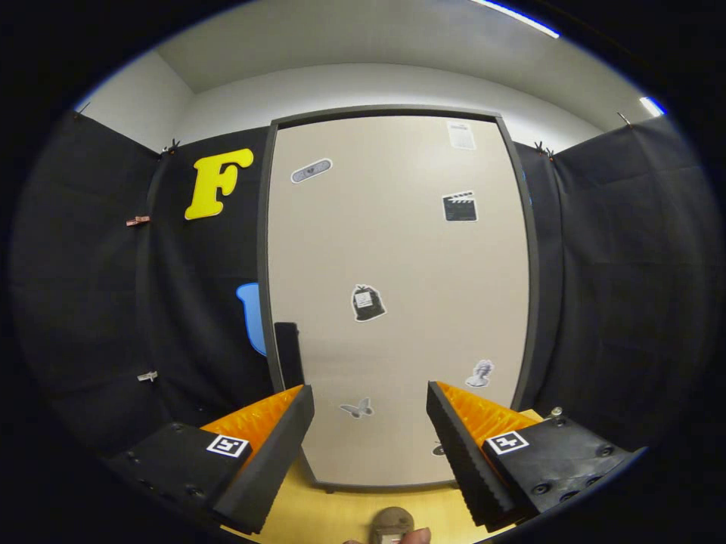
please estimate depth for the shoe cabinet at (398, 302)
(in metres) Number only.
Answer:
0.308
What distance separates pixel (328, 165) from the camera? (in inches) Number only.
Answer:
12.5
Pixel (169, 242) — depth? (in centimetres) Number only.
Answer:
75.5
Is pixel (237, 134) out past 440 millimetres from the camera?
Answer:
yep
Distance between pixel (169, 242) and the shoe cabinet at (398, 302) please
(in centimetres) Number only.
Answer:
94.6
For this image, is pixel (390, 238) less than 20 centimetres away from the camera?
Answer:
nope
